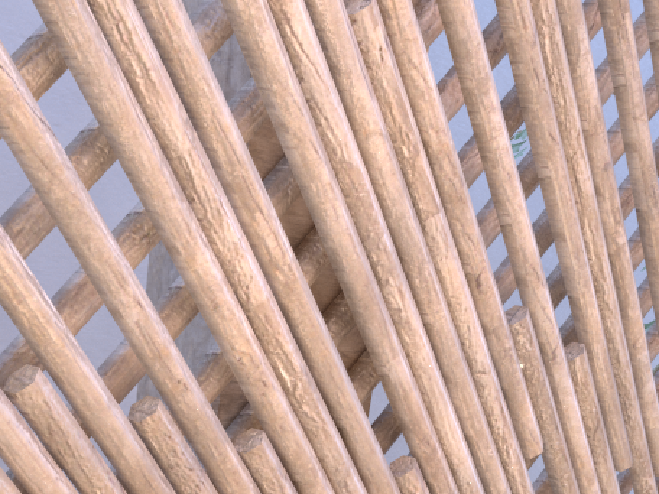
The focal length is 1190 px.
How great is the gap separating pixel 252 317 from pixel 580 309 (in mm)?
565

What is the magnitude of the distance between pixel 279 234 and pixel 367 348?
198 millimetres

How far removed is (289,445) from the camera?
1239mm

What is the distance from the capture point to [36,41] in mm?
1085

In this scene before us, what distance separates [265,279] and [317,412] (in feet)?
0.48

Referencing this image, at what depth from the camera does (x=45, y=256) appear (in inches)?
109

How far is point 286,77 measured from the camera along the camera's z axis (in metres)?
1.19

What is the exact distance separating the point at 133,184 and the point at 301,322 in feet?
0.73

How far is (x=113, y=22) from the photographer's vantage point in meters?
1.06

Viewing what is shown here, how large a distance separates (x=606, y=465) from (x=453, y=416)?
14.9 inches

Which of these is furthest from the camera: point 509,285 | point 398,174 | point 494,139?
point 509,285

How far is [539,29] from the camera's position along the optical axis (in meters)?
1.47

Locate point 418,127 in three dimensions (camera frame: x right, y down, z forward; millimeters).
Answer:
(87, -106, 1353)

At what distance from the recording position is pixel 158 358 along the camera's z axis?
43.6 inches

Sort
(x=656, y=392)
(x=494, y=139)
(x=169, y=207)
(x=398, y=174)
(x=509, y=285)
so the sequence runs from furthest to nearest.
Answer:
(x=656, y=392) → (x=509, y=285) → (x=494, y=139) → (x=398, y=174) → (x=169, y=207)

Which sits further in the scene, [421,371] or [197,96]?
[421,371]

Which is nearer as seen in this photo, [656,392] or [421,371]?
[421,371]

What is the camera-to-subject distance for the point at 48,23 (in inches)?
40.7

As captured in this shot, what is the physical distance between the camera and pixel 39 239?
1.09 m

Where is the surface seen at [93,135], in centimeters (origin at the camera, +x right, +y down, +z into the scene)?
(-20, -9, 113)

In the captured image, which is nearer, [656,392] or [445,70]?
[656,392]

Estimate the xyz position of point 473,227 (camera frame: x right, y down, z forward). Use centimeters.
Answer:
(15, -2, 141)

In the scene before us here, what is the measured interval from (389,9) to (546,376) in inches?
19.4
